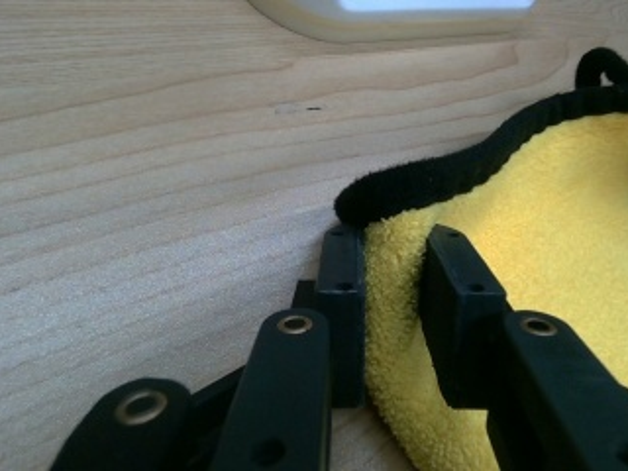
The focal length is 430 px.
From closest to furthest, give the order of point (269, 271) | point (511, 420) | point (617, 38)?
point (511, 420), point (269, 271), point (617, 38)

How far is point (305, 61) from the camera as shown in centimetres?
15.6

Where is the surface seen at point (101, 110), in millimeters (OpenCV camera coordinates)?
(-57, -34, 119)

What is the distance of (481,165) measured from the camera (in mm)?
102

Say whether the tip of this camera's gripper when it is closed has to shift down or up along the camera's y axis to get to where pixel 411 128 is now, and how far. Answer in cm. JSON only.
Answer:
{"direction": "up", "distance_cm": 4.2}

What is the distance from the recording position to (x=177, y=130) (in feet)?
0.405

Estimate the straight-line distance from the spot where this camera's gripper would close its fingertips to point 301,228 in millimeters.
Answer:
25

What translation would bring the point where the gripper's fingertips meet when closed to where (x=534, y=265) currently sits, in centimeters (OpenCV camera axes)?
(4.5, 0.7, 0.8)

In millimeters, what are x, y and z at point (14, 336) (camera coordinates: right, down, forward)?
(-58, 20, 87)

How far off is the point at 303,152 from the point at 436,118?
0.204 ft

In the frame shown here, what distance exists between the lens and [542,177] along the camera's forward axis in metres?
0.134

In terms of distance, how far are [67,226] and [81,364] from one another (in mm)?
32

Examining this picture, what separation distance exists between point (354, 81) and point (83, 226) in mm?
105

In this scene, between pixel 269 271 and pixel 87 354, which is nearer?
pixel 87 354

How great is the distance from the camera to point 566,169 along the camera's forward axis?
13.9 centimetres

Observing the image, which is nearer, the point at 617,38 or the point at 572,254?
the point at 572,254

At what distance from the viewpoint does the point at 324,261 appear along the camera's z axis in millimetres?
84

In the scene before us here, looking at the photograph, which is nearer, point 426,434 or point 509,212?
point 426,434

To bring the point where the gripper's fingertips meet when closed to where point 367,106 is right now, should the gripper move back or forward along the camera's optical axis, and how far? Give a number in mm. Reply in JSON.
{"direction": "forward", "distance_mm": 44}

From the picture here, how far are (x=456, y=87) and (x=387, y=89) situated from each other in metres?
0.037

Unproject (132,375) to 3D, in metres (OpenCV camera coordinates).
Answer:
(-0.037, 0.029, 0.089)

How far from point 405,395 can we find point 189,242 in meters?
0.062

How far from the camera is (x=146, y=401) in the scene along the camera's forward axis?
0.059m

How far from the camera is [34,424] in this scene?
0.081m

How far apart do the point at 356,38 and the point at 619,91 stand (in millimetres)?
97

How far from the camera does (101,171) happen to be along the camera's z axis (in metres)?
0.110

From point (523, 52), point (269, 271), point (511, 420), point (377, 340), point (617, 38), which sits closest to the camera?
point (511, 420)
